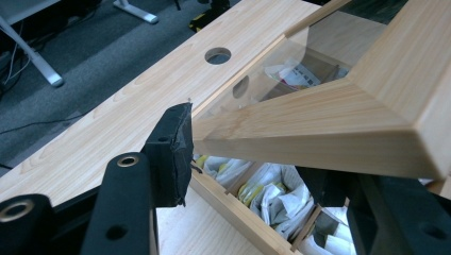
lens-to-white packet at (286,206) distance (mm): 207
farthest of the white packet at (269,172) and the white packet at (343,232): white packet at (269,172)
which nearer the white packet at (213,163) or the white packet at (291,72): white packet at (213,163)
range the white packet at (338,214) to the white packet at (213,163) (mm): 132
